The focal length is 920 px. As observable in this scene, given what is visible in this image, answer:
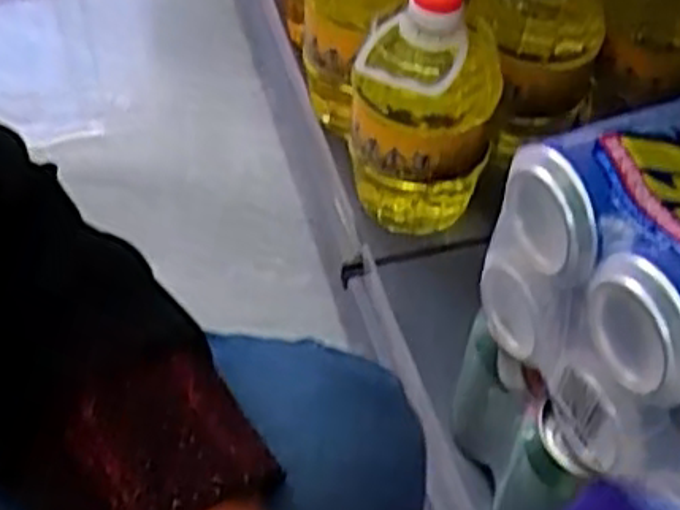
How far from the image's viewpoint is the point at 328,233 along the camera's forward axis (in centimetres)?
76.6

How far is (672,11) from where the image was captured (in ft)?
2.013

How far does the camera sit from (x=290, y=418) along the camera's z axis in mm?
345

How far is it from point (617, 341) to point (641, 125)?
0.101m

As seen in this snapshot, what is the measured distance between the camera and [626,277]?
1.164 feet

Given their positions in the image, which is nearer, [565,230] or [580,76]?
[565,230]

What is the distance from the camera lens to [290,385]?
357 mm

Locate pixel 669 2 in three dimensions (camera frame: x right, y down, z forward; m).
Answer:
(0.226, -0.173, 0.612)

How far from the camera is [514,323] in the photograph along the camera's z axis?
0.451 metres

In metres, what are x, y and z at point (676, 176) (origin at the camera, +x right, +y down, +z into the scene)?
(0.142, -0.033, 0.378)

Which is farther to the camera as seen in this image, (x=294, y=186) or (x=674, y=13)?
(x=294, y=186)

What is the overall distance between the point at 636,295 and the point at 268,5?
1.864 ft

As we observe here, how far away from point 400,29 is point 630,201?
0.894 ft

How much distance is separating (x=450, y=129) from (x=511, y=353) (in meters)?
0.171

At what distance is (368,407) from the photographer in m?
0.369

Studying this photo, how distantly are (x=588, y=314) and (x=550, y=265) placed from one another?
30 millimetres

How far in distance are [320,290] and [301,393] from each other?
43.8 centimetres

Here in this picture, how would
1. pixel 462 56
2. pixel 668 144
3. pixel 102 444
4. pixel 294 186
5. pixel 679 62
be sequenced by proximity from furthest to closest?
pixel 294 186 > pixel 679 62 > pixel 462 56 > pixel 668 144 > pixel 102 444

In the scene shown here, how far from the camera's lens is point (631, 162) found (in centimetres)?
38.2

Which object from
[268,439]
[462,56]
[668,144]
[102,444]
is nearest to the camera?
[102,444]

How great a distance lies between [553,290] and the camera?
40.8cm

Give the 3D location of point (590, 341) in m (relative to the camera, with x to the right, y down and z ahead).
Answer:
(0.108, 0.037, 0.390)

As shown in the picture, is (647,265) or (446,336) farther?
(446,336)
